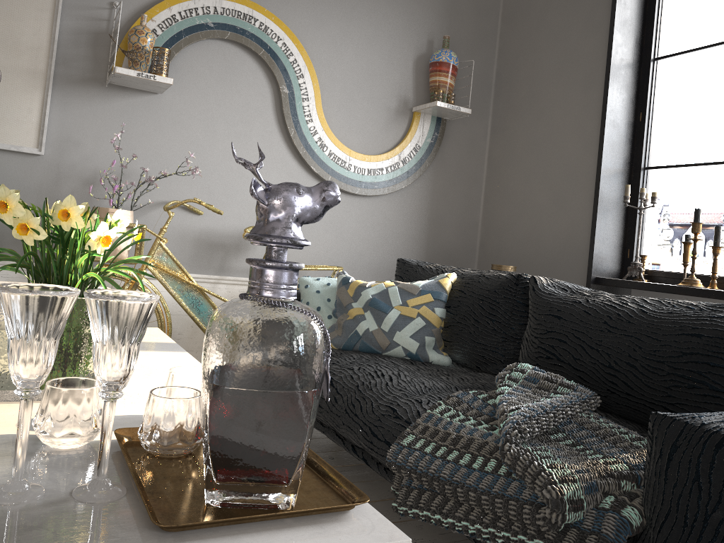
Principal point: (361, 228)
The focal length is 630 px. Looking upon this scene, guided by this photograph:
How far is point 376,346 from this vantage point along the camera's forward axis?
240 centimetres

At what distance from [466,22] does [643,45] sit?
1.13 meters

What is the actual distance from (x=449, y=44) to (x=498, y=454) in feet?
9.72

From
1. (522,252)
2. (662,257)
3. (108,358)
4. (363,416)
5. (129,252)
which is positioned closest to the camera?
(108,358)

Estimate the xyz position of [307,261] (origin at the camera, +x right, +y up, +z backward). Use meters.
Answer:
(-0.31, -0.18, -3.54)

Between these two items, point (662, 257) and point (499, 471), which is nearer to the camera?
point (499, 471)

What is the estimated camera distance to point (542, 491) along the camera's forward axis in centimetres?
115

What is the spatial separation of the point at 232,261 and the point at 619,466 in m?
2.46

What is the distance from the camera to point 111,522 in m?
0.64

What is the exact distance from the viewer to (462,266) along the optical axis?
160 inches

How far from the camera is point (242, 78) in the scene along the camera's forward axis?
11.0 feet

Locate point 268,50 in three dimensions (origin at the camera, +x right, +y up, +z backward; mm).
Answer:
(-505, 960, -3371)

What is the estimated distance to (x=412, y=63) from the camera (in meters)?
3.86

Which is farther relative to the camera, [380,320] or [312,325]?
[380,320]

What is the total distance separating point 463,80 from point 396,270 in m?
1.68

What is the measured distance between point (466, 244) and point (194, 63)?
201 cm

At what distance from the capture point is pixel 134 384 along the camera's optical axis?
47.3 inches

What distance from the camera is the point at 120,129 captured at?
3.06 meters

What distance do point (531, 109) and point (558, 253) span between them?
93 cm

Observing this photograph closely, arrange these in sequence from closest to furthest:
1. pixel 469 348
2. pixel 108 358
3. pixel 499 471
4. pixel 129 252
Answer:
pixel 108 358 → pixel 499 471 → pixel 469 348 → pixel 129 252

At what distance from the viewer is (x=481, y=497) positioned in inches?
51.0

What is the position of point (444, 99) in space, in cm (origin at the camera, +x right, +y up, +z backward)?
(50, 78, -377)
